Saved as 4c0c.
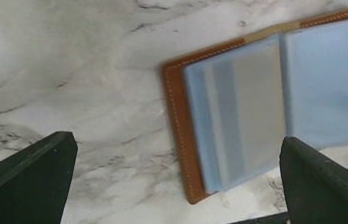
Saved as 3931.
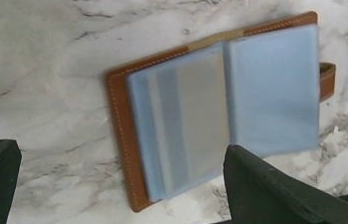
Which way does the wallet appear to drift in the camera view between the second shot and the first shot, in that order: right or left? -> right
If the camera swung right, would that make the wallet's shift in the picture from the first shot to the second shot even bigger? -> yes
